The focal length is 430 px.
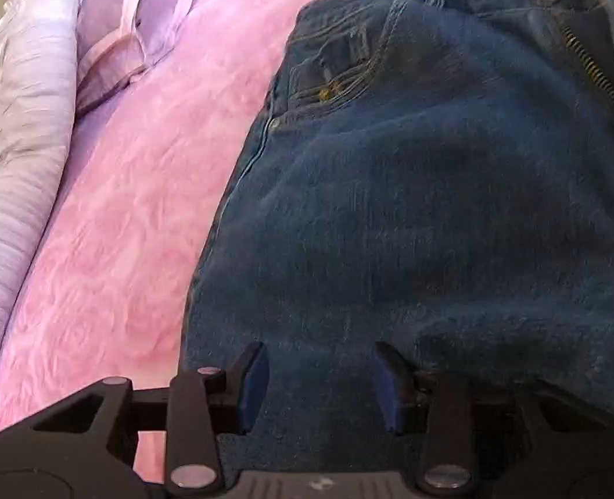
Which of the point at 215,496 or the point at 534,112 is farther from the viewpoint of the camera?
the point at 534,112

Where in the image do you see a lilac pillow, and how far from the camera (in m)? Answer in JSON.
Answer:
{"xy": [154, 4], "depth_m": 0.689}

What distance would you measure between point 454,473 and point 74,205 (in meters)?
0.607

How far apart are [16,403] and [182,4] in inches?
28.96

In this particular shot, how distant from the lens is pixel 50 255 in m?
0.505

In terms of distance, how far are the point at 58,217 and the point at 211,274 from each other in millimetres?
461

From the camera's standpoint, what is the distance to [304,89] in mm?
285

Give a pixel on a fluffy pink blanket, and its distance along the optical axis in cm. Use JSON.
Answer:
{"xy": [143, 224], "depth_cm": 38.8}

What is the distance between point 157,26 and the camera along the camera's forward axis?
2.238 ft

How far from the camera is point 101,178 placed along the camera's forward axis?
0.528 metres

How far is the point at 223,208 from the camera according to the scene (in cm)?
26.6

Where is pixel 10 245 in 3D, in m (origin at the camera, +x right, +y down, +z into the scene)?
(-0.413, -0.005, 0.507)

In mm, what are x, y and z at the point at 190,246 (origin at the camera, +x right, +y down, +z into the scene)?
(-87, -2, 322)

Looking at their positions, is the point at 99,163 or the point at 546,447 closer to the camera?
the point at 546,447

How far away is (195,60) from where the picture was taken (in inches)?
21.94

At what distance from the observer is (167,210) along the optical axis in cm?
37.4

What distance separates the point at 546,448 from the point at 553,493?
0.012 metres

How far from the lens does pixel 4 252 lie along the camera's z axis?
0.498m

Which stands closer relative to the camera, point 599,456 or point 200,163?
point 599,456
